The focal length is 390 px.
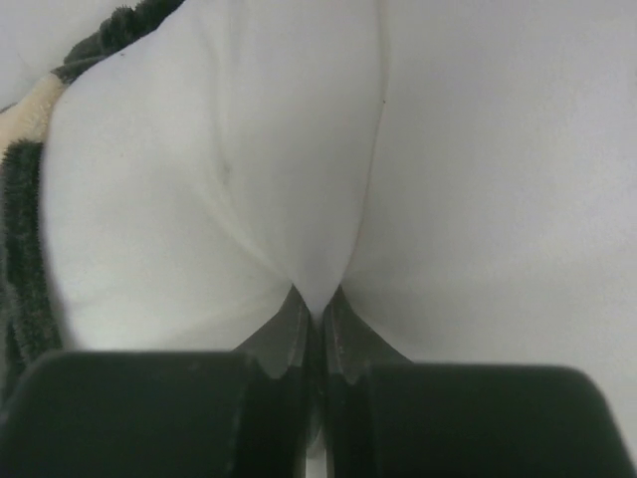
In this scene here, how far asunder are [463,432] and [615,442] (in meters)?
0.012

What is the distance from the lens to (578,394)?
0.031 meters

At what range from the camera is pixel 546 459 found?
2.8 cm

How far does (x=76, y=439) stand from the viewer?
0.095ft

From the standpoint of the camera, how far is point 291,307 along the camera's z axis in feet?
0.364

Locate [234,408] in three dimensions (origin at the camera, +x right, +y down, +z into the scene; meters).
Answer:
(-0.008, 0.014, 0.033)

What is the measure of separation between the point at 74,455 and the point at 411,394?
26 mm

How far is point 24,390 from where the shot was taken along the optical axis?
0.103ft

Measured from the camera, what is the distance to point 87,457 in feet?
0.093

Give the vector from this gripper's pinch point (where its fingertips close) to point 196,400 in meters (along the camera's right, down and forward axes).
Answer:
(-0.009, -0.005, -0.119)

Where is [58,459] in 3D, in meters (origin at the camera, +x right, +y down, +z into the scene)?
(-0.020, 0.016, 0.028)

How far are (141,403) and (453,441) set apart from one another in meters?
0.025

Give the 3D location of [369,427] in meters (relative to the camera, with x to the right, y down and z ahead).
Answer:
(0.004, 0.017, 0.034)

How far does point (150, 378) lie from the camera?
3.2cm

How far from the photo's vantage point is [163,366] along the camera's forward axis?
1.30 inches

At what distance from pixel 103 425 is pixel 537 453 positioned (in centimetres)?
3.3

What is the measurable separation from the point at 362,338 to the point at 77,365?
0.065m

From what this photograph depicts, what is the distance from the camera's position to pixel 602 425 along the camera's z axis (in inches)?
1.16

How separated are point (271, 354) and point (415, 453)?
5.4 cm

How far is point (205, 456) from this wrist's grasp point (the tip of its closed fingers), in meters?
0.121
